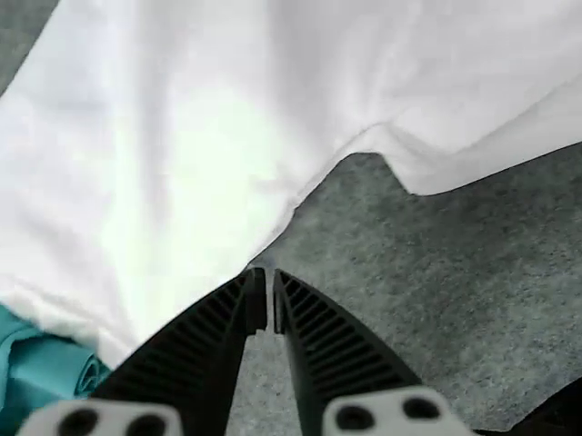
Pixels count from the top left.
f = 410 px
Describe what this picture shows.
A gripper with two black ribbed fingers points toward a large piece of white fabric spread on a gray surface, with some teal fabric at the lower left.
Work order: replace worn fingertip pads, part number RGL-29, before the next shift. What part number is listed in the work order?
RGL-29
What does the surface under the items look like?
A mottled gray surface
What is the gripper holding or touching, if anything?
Nothing clearly held; it's near white fabric
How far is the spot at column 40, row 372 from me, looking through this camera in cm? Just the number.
20.8
